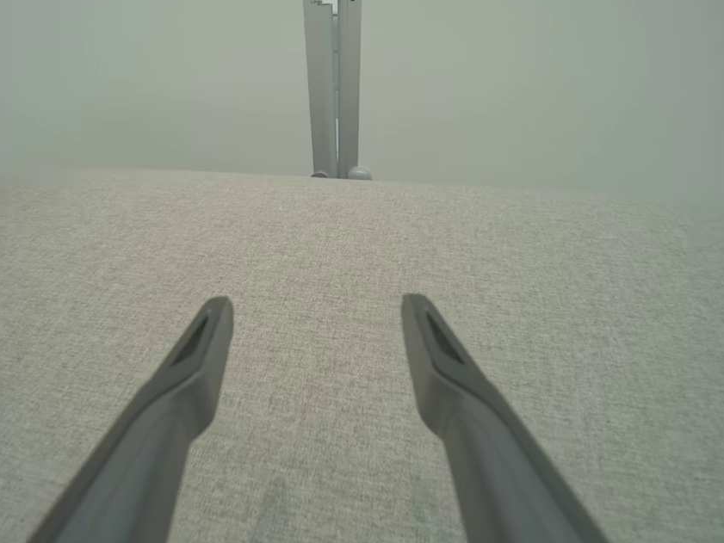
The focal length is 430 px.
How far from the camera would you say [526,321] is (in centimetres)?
21.4

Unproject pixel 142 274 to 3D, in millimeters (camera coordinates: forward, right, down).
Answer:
(228, -126, 2)

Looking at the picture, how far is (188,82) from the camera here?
2.001 ft

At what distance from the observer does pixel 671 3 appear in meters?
0.512

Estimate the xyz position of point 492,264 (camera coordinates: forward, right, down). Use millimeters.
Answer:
(252, 73, -4)

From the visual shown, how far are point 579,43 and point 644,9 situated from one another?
0.071 meters

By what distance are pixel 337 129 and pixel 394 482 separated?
582mm

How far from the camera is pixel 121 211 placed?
0.292 m

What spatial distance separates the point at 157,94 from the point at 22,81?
256mm

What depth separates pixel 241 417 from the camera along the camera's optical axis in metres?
0.159

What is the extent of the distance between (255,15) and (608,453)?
61.0cm

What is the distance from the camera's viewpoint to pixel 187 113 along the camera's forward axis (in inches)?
25.21

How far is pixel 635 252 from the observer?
271mm

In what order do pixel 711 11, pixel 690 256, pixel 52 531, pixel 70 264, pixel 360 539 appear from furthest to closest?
pixel 711 11 → pixel 690 256 → pixel 70 264 → pixel 360 539 → pixel 52 531

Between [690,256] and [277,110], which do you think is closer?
[690,256]

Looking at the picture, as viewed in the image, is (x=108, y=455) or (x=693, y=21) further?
(x=693, y=21)

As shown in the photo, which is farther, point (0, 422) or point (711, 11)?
point (711, 11)

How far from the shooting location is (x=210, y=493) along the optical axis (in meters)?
0.136

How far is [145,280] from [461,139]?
0.527 metres

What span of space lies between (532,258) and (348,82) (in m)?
0.447

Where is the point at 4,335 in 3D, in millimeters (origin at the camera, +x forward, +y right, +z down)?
(186, -179, 32)

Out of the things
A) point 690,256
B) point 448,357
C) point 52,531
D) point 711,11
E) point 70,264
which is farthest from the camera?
point 711,11

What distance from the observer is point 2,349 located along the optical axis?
0.179 metres
